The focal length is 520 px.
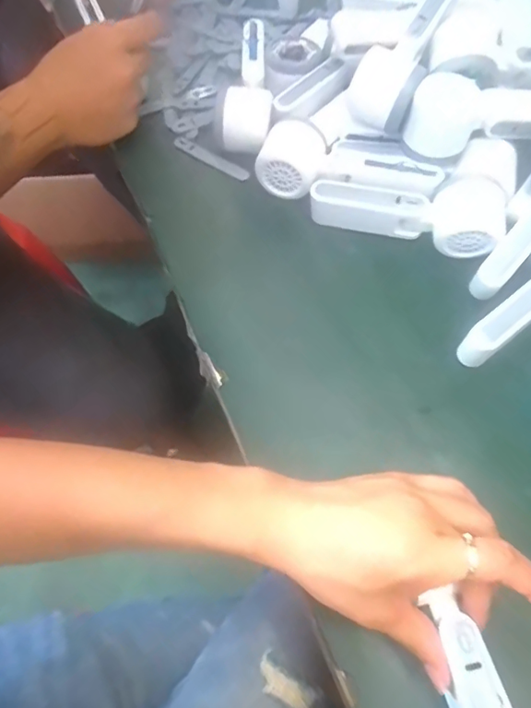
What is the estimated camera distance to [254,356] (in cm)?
45.1

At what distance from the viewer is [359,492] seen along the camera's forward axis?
310mm

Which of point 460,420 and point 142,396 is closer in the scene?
point 460,420

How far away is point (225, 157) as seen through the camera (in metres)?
0.52

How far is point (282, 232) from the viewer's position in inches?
19.48

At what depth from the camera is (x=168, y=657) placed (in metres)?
0.48

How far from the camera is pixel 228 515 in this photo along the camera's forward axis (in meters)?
0.31

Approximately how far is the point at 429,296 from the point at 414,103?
16.4cm

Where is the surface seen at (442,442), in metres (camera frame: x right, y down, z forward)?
(0.138, 0.070, 0.403)

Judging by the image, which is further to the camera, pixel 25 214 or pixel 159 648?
pixel 25 214

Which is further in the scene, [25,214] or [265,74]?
[25,214]

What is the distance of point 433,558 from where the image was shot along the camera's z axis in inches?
10.62

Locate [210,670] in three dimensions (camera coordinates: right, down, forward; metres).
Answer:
(-0.047, 0.272, 0.443)

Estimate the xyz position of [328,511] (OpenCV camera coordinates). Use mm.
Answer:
(37, 92, 302)

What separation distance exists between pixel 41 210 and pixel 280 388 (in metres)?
0.81

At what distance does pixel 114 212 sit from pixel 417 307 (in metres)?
0.84

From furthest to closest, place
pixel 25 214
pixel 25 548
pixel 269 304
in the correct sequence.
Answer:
pixel 25 214 → pixel 269 304 → pixel 25 548

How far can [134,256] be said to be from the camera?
123.1 cm

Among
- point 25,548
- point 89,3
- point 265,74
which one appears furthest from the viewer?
point 89,3

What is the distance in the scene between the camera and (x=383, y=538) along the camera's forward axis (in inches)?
11.12

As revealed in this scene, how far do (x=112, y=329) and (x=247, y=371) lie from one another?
0.24 metres

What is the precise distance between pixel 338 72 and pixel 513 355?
0.32 meters

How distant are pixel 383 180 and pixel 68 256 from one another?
86.9 centimetres
